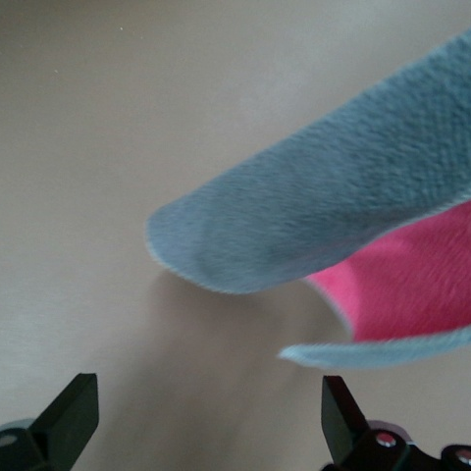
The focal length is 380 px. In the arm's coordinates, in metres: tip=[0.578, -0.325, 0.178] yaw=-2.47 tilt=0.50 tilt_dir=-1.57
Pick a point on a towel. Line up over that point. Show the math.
Towel: pixel (427, 141)
Going straight down, the gripper lands at: (156, 370)
Error right in the image ~ 0.074 m
Error up in the image ~ 0.093 m
Image right, in the arm's axes = (cos(yaw), sin(yaw)) = (cos(-2.47), sin(-2.47)) = (-0.783, -0.622)
Image up, in the arm's axes = (-sin(yaw), cos(yaw)) = (0.622, -0.783)
Move = error right * image right + error up * image up = 0.074 * (-0.783, -0.622) + 0.093 * (0.622, -0.783) = (0.000, -0.119) m
Goal = tip + move = (0.578, -0.325) + (0.000, -0.119) = (0.578, -0.444) m
Length of the move = sqrt(0.000**2 + (-0.119)**2) = 0.119 m
Lined up to begin with (within 0.02 m)? 0.119 >= 0.02, so no
